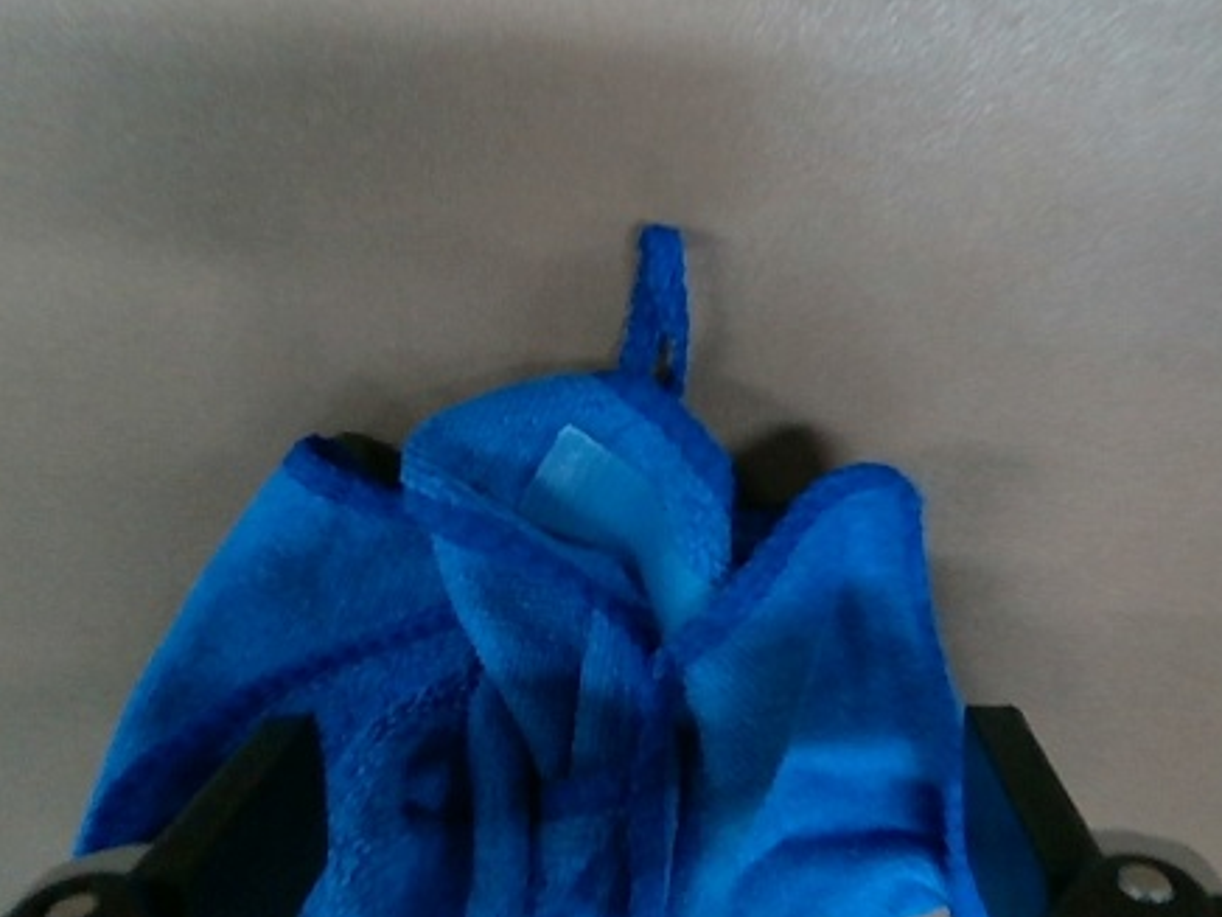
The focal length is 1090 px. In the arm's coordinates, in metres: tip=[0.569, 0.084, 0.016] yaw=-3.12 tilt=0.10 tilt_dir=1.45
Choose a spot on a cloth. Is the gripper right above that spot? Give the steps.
Cloth: pixel (643, 750)
Where the gripper would land: (644, 730)
Gap right in the picture ≈ 0.001 m
Gap up in the picture ≈ 0.008 m
Picture right, in the arm's axes = (cos(yaw), sin(yaw)) = (cos(-3.12), sin(-3.12)) = (-1.000, -0.022)
Picture up, in the arm's axes = (-sin(yaw), cos(yaw)) = (0.022, -1.000)
Move = gap right * picture right + gap up * picture up = 0.001 * (-1.000, -0.022) + 0.008 * (0.022, -1.000) = (-0.001, -0.008) m
Goal = tip + move = (0.569, 0.084) + (-0.001, -0.008) = (0.568, 0.076) m
Distance to move = sqrt((-0.001)^2 + (-0.008)^2) = 0.008 m
Lined up (within 0.02 m)? 0.008 < 0.02, so yes
